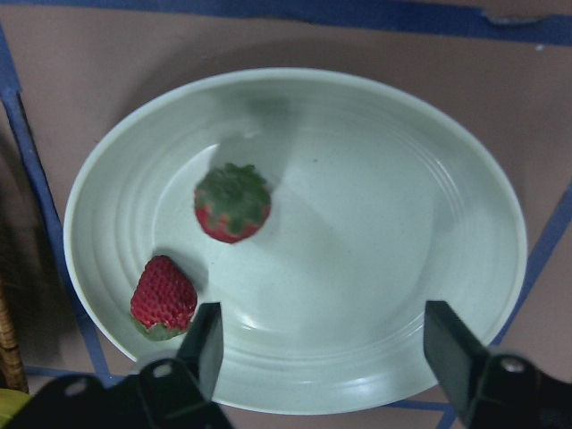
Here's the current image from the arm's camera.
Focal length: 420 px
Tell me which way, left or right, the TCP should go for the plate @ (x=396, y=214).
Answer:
right
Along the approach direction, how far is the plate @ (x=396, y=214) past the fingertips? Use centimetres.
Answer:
2.9
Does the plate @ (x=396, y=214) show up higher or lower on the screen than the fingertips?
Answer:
higher
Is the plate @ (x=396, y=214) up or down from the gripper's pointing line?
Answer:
up
